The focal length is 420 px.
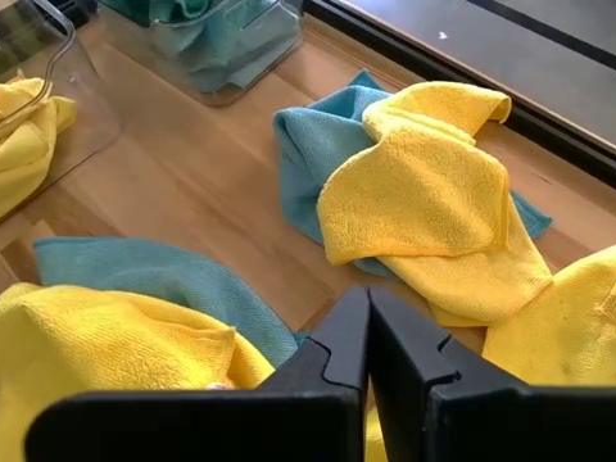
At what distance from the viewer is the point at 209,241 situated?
366 mm

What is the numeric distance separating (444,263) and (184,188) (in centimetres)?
24.5

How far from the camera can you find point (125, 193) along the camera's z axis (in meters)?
0.402

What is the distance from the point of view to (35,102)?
1.344 ft

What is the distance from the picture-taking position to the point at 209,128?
428 mm

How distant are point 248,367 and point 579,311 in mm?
235

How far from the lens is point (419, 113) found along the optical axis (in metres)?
0.353

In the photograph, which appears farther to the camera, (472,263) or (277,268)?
(277,268)

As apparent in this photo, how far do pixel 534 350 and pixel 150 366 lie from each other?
256 millimetres

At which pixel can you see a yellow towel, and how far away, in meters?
(427, 211), 0.297 meters

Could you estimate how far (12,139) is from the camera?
0.384m

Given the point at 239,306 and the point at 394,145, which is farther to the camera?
the point at 239,306

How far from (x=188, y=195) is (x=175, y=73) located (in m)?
0.150

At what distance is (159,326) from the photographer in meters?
0.286

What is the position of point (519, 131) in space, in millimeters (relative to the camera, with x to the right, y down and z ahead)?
(198, -93, 378)

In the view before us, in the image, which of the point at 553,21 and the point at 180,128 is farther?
the point at 553,21

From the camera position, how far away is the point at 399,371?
7.3cm

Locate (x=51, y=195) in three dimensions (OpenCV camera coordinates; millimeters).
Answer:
(-245, -34, 410)
